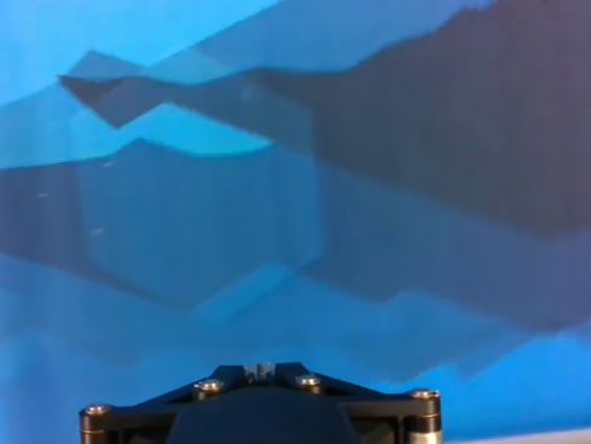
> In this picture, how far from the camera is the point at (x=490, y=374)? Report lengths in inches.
around 16.2 in
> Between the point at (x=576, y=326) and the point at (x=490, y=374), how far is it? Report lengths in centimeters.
around 7.0 cm
